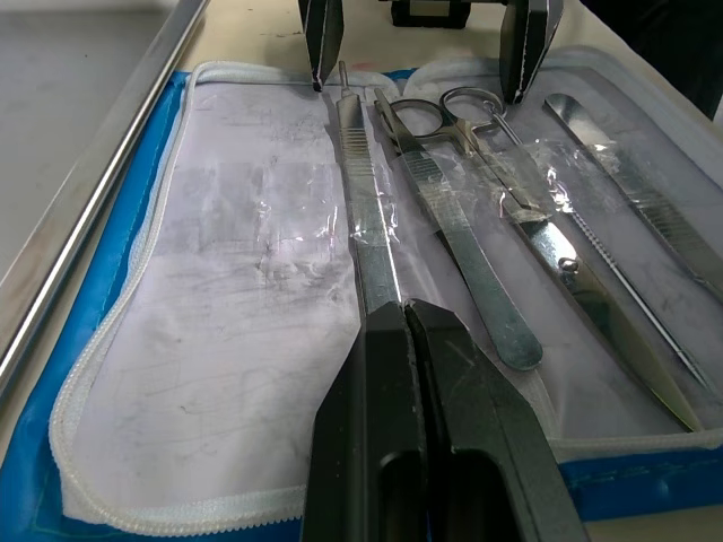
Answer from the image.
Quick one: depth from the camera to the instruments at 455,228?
12.4 cm
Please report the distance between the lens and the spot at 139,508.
7.6 cm
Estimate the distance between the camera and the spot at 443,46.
21.1 cm
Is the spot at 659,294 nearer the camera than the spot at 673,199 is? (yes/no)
yes
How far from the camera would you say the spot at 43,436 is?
8.3 cm
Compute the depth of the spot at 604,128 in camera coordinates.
15.6 cm
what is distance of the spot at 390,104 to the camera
17.3 cm
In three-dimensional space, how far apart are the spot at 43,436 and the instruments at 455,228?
10.5 cm
